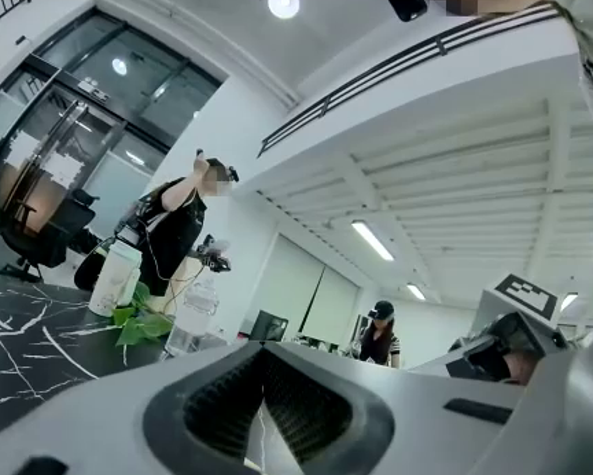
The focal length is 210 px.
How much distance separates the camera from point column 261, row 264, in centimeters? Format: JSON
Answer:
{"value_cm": 361.1}
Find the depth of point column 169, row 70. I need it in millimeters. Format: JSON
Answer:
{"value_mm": 2762}
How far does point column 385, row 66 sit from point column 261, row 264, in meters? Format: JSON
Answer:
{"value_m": 3.370}
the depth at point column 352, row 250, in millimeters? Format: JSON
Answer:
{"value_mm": 4491}
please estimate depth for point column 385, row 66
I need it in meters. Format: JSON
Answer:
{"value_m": 1.940}
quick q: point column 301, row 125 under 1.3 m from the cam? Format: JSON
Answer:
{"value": false}
